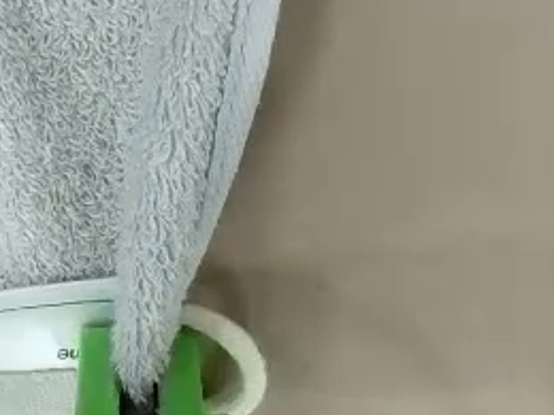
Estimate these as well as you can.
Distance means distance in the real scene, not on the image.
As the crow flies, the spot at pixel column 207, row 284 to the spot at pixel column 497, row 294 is 6.1cm.
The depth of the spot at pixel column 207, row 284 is 15.1cm.
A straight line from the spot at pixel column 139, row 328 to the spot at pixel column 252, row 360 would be 2.9cm long.
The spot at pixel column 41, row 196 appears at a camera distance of 13.7cm.
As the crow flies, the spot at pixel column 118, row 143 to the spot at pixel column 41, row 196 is 1.8cm.
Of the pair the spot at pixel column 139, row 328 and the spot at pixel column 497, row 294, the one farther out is the spot at pixel column 497, row 294.
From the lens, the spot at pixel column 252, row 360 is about 15.3cm away.
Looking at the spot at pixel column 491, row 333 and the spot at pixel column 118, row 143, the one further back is the spot at pixel column 491, row 333.
